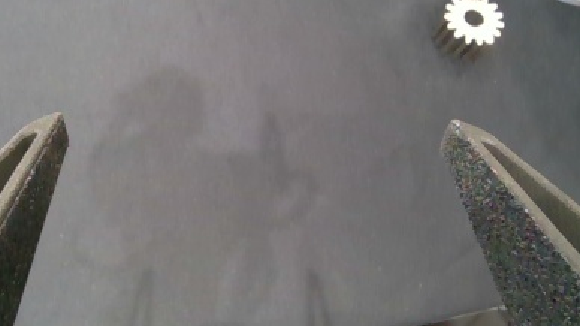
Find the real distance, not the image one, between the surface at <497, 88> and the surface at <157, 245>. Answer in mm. 276 millimeters
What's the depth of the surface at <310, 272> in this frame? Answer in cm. 33.0 centimeters
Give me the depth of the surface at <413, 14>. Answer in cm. 39.7 centimeters
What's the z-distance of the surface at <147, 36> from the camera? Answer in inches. 14.1 inches
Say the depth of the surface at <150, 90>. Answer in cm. 34.6 centimeters
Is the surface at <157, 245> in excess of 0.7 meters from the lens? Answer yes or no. No
